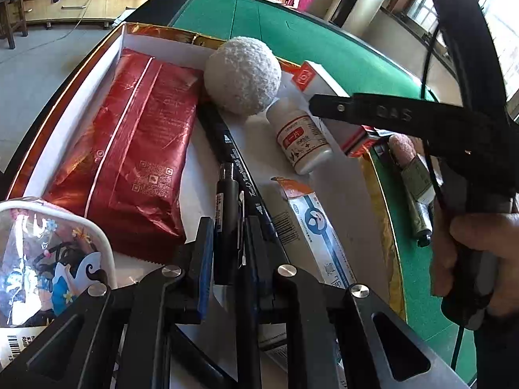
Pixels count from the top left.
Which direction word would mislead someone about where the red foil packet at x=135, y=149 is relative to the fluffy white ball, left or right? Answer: right
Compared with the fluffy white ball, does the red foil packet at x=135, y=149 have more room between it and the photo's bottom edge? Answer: no
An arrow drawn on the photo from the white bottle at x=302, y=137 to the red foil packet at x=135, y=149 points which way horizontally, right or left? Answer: left
